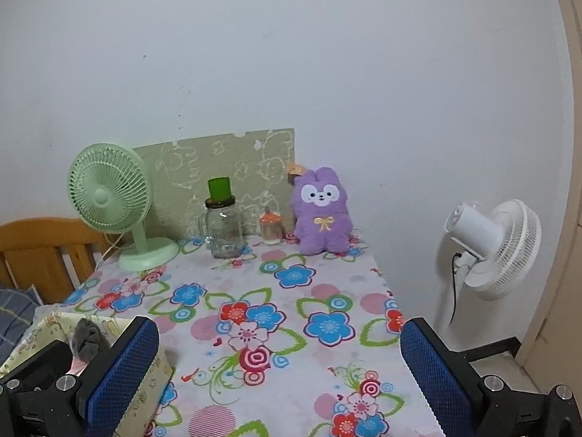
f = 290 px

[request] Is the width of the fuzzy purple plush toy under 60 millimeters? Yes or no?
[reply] no
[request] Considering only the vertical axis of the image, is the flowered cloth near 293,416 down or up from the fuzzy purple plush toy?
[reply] down
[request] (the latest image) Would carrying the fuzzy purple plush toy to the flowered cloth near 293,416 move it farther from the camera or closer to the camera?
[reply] closer
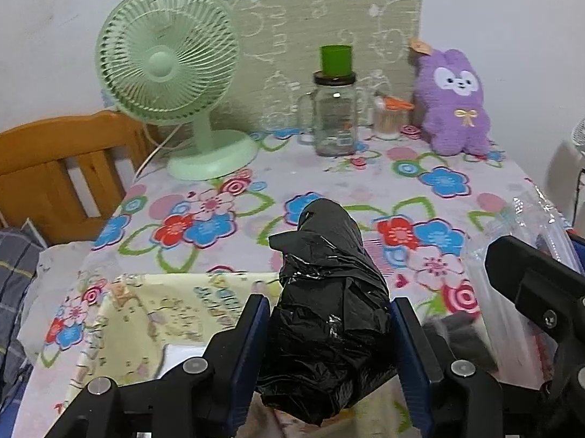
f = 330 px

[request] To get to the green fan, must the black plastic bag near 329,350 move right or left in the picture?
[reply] left
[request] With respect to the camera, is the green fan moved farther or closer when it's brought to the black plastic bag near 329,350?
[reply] closer
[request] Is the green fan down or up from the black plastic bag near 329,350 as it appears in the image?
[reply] up
